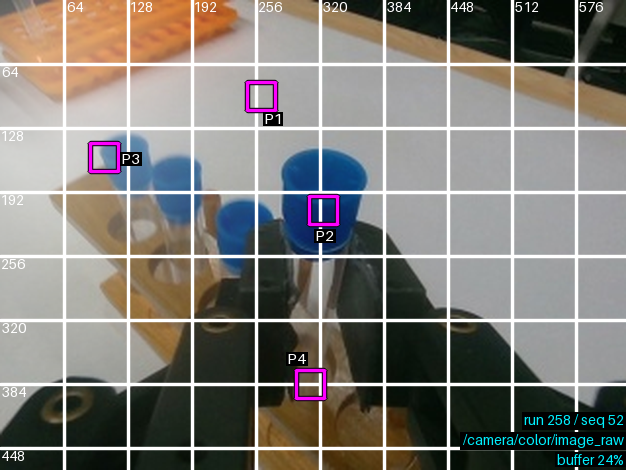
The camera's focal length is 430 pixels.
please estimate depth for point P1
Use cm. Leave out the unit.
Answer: 40.1
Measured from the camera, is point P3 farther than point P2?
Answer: yep
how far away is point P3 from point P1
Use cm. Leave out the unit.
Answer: 28.6
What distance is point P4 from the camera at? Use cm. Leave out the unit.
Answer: 10.0
